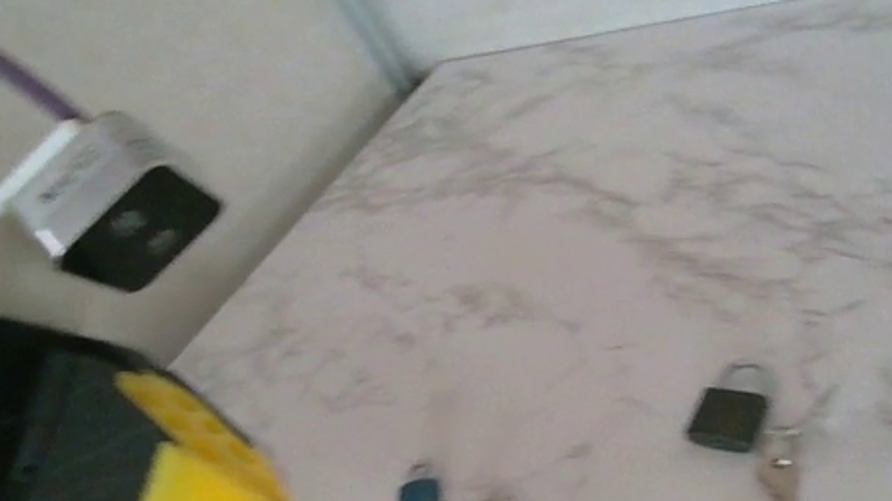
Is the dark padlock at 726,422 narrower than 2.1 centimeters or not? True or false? false
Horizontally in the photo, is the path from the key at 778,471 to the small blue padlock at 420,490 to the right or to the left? left
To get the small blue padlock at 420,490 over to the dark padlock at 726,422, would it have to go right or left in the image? right
